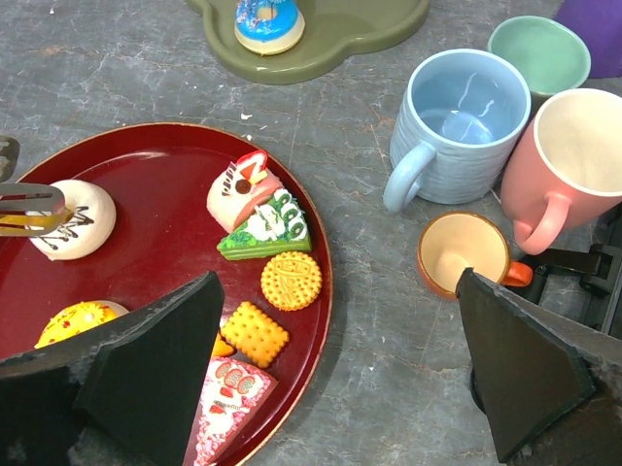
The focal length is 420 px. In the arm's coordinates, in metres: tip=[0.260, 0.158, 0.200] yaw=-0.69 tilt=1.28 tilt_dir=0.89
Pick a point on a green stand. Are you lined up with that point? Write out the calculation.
Green stand: at (353, 26)
Where the gripper would land if it went straight down: (344, 349)
Offset right in the picture ≈ 0.008 m
Offset up in the picture ≈ 0.317 m
Picture right, in the arm's axes = (cos(yaw), sin(yaw)) = (cos(-0.69), sin(-0.69)) = (0.771, -0.637)
Picture up, in the arm's axes = (-sin(yaw), cos(yaw)) = (0.637, 0.771)
Move = offset right * picture right + offset up * picture up = 0.008 * (0.771, -0.637) + 0.317 * (0.637, 0.771) = (0.208, 0.239) m
Goal = tip + move = (0.260, 0.158) + (0.208, 0.239) = (0.468, 0.397) m
Length of the move = sqrt(0.208^2 + 0.239^2) = 0.317 m
Lined up (within 0.02 m)? 0.317 >= 0.02, so no
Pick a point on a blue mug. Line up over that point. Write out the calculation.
Blue mug: at (467, 101)
Where the gripper would land if it went straight down: (344, 349)
Offset right in the picture ≈ 0.104 m
Offset up in the picture ≈ 0.196 m
Picture right, in the arm's axes = (cos(yaw), sin(yaw)) = (cos(-0.69), sin(-0.69)) = (0.771, -0.637)
Picture up, in the arm's axes = (-sin(yaw), cos(yaw)) = (0.637, 0.771)
Move = offset right * picture right + offset up * picture up = 0.104 * (0.771, -0.637) + 0.196 * (0.637, 0.771) = (0.205, 0.085) m
Goal = tip + move = (0.260, 0.158) + (0.205, 0.085) = (0.465, 0.243) m
Length of the move = sqrt(0.205^2 + 0.085^2) = 0.222 m
Lined up before moving (within 0.02 m)? 0.222 >= 0.02, so no
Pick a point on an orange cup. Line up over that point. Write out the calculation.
Orange cup: at (462, 243)
Where the gripper would land if it went straight down: (344, 349)
Offset right in the picture ≈ 0.088 m
Offset up in the picture ≈ 0.071 m
Picture right, in the arm's axes = (cos(yaw), sin(yaw)) = (cos(-0.69), sin(-0.69)) = (0.771, -0.637)
Picture up, in the arm's axes = (-sin(yaw), cos(yaw)) = (0.637, 0.771)
Move = offset right * picture right + offset up * picture up = 0.088 * (0.771, -0.637) + 0.071 * (0.637, 0.771) = (0.113, -0.001) m
Goal = tip + move = (0.260, 0.158) + (0.113, -0.001) = (0.373, 0.157) m
Length of the move = sqrt(0.113^2 + (-0.001)^2) = 0.113 m
Lined up before moving (within 0.02 m)? 0.113 >= 0.02, so no
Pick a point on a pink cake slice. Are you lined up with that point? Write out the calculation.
Pink cake slice: at (235, 196)
Where the gripper would land if it went straight down: (344, 349)
Offset right in the picture ≈ -0.082 m
Offset up in the picture ≈ 0.105 m
Picture right, in the arm's axes = (cos(yaw), sin(yaw)) = (cos(-0.69), sin(-0.69)) = (0.771, -0.637)
Picture up, in the arm's axes = (-sin(yaw), cos(yaw)) = (0.637, 0.771)
Move = offset right * picture right + offset up * picture up = -0.082 * (0.771, -0.637) + 0.105 * (0.637, 0.771) = (0.004, 0.133) m
Goal = tip + move = (0.260, 0.158) + (0.004, 0.133) = (0.264, 0.291) m
Length of the move = sqrt(0.004^2 + 0.133^2) = 0.133 m
Lined up (within 0.02 m)? 0.133 >= 0.02, so no
